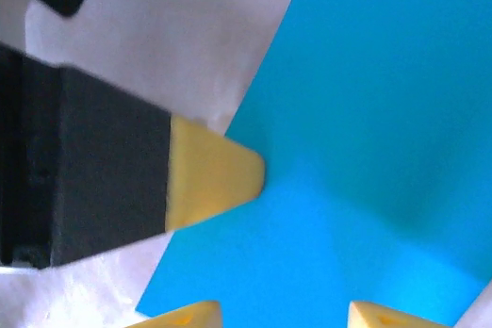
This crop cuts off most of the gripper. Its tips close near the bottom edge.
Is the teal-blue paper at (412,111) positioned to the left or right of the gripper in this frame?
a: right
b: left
a

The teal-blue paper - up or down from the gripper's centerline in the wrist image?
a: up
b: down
a

